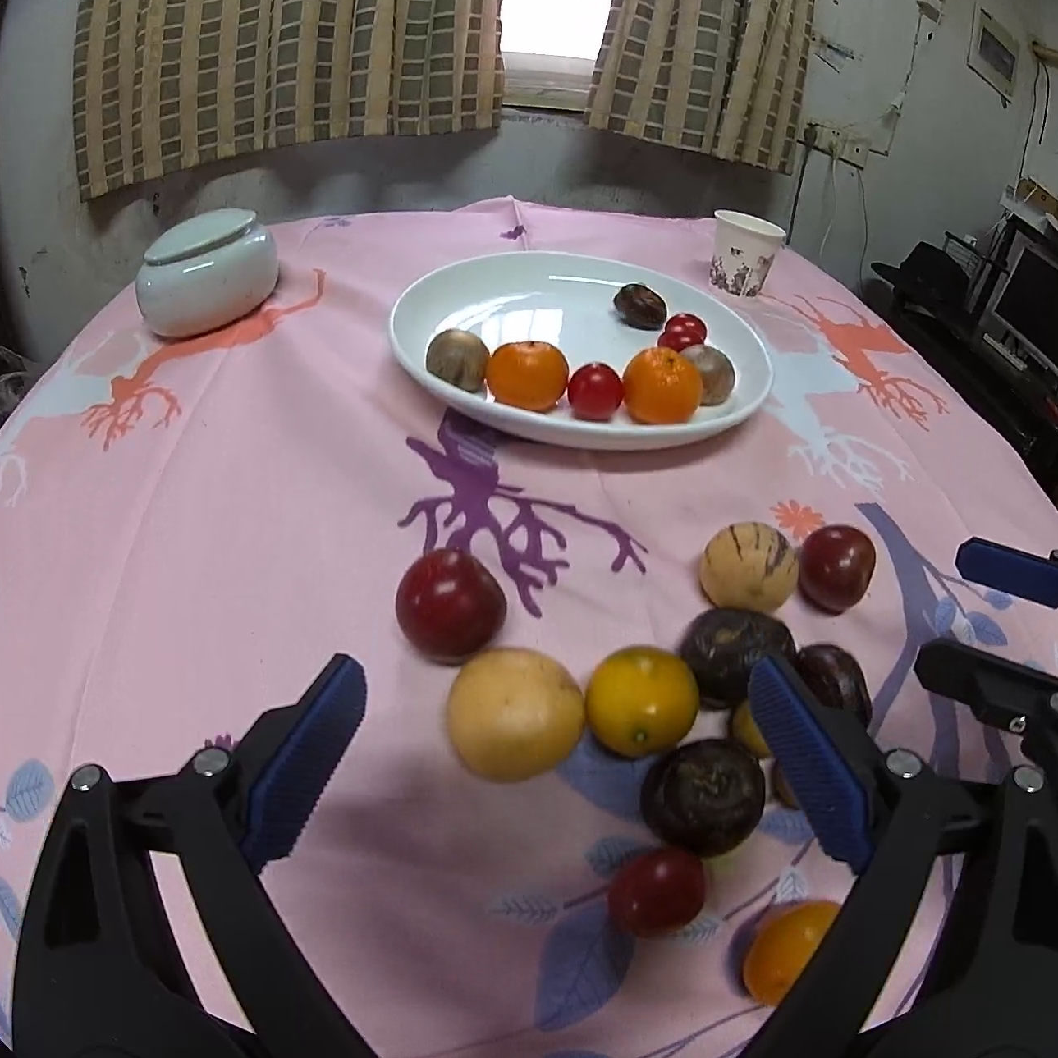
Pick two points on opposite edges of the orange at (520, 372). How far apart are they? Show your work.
Real size ~ 4.3 cm
Opposite edges: (488, 365), (566, 382)
Size in the image = sqrt((566 - 488)**2 + (382 - 365)**2) = 80 px
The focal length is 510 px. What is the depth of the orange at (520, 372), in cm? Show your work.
Depth = focal length * real size / size in the image = 510 * 4.3 / 80 = 27.4 cm
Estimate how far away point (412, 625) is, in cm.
16.7
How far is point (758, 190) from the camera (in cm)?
94.1
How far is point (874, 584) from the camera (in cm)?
22.9
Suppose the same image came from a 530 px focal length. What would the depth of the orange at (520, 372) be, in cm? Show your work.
Depth = focal length * real size / size in the image = 530 * 4.3 / 80 = 28.5 cm
